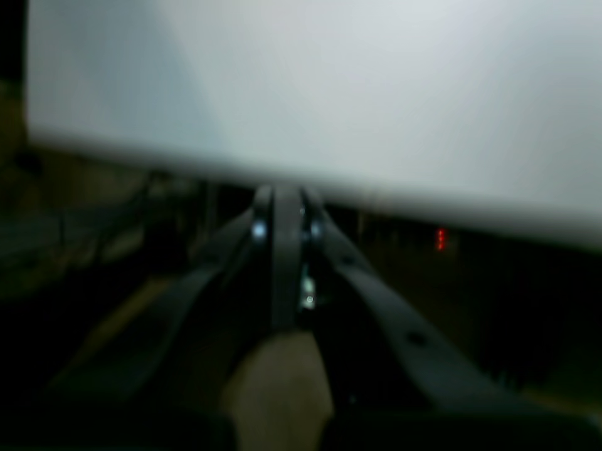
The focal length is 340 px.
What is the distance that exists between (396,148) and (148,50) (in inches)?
6.76

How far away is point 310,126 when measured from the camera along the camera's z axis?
19.3cm

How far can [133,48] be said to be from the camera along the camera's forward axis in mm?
222

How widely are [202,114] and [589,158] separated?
0.201 metres

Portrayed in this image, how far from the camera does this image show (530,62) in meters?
0.161

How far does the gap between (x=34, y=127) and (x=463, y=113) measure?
1.000ft

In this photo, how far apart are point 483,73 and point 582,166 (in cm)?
6.1

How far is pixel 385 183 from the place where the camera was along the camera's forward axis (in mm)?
184

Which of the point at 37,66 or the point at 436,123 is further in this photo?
the point at 37,66

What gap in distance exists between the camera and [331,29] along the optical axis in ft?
0.606

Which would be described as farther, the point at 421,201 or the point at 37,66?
the point at 37,66

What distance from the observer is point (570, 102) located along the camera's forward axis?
0.518ft

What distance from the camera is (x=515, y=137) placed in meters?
0.165

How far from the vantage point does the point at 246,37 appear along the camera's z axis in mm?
199

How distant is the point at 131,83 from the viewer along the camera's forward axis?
0.738 ft

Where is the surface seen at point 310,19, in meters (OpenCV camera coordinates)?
(0.005, -0.113, 0.188)

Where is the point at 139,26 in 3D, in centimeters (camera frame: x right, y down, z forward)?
(-10.7, -13.2, 21.9)

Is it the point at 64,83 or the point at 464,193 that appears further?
the point at 64,83

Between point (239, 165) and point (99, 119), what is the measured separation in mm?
117

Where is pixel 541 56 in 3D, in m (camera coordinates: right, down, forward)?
(0.108, -0.076, 0.159)

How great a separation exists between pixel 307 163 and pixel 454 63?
0.283 feet
